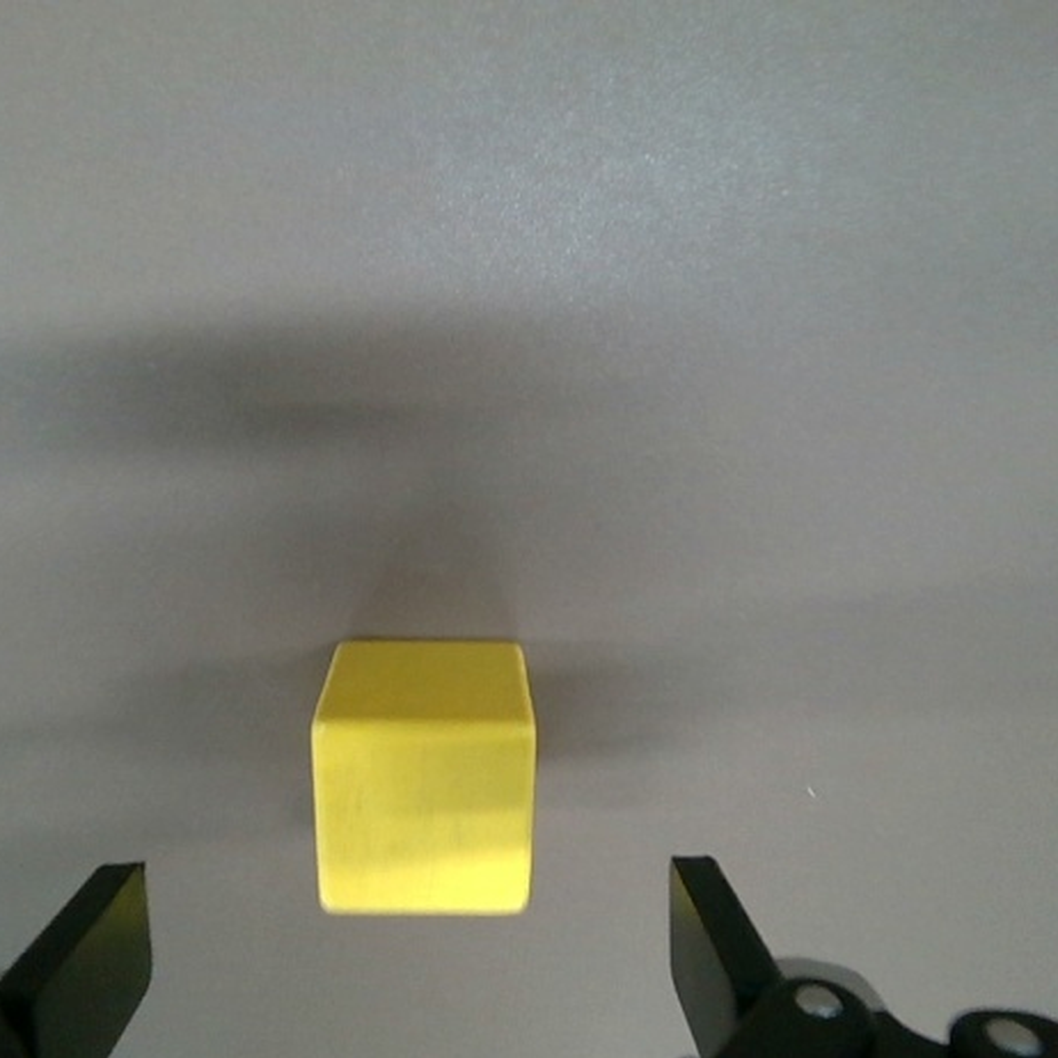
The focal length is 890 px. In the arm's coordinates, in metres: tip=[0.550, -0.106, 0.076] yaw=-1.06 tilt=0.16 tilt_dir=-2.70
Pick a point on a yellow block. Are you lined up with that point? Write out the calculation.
Yellow block: at (424, 722)
Where the gripper would land: (420, 772)
Gap right in the image ≈ 0.001 m
Gap up in the image ≈ 0.012 m
Image right, in the arm's axes = (cos(yaw), sin(yaw)) = (cos(-1.06), sin(-1.06)) = (0.489, -0.872)
Image up, in the arm's axes = (-sin(yaw), cos(yaw)) = (0.872, 0.489)
Move = gap right × image right + gap up × image up = 0.001 × (0.489, -0.872) + 0.012 × (0.872, 0.489) = (0.011, 0.005) m
New position = tip + move = (0.550, -0.106) + (0.011, 0.005) = (0.561, -0.101) m
Distance to move = √(0.011² + 0.005²) = 0.012 m
Lined up (within 0.02 m)? 0.012 < 0.02, so yes
